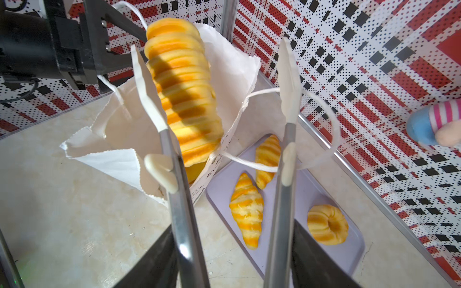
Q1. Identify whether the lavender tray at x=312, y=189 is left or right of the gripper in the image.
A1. The answer is right.

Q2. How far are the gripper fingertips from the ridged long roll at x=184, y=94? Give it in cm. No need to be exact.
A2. 11 centimetres.

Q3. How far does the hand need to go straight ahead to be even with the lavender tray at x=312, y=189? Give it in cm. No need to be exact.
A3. Roughly 30 centimetres ahead of the tips.

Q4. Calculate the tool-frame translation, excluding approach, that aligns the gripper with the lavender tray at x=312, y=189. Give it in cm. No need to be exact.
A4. You'd move 23 centimetres right and 23 centimetres down.

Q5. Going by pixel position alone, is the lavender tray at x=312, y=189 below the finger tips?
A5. No.

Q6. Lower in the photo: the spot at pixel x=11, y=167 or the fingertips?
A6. In the photo, the fingertips appear lower than the spot at pixel x=11, y=167.

